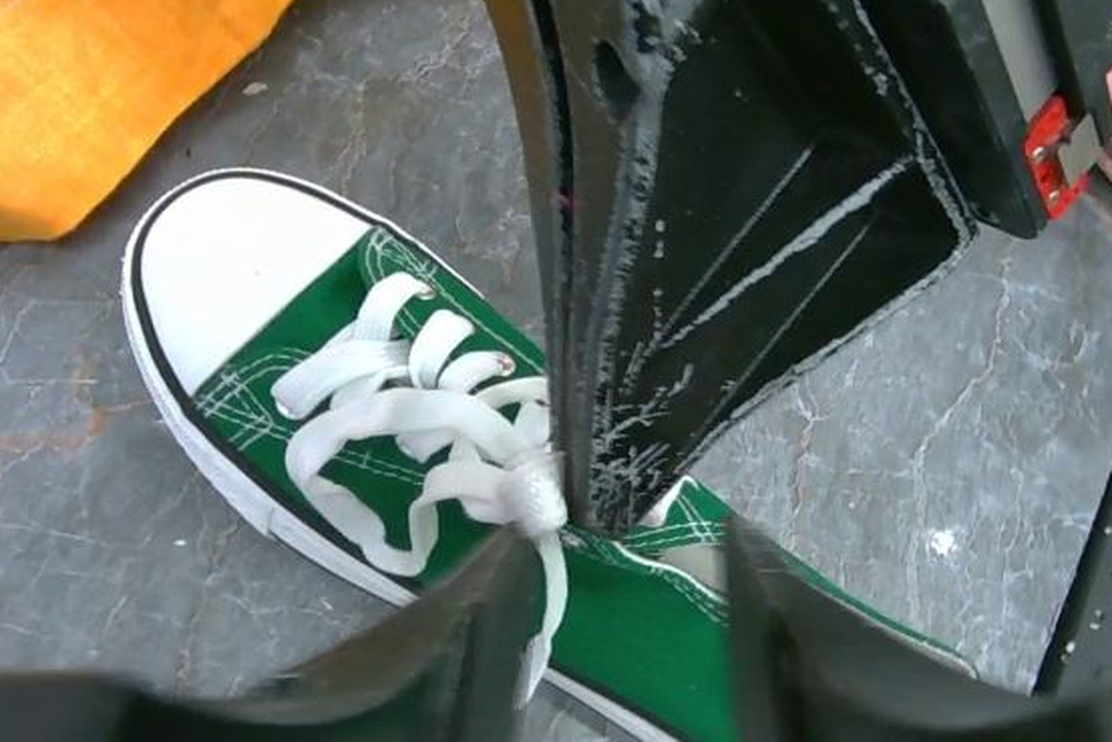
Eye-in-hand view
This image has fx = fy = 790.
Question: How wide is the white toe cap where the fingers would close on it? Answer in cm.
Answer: 5.8 cm.

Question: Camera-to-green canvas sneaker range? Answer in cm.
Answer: 19.8 cm.

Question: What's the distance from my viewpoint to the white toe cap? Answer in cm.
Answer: 21.5 cm.

